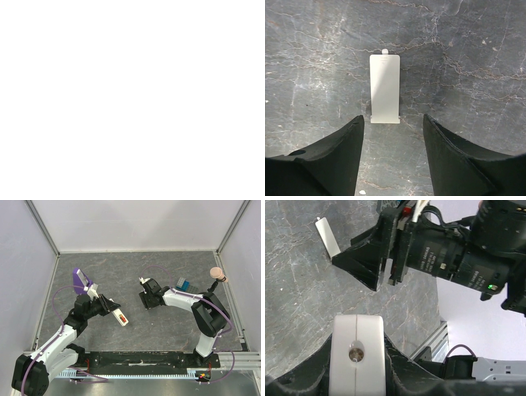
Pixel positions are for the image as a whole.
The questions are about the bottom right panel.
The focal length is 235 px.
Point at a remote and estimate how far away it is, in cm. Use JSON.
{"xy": [356, 367], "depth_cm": 8.3}
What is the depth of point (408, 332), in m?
0.567
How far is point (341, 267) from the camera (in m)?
0.318
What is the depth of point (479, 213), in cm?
21.1
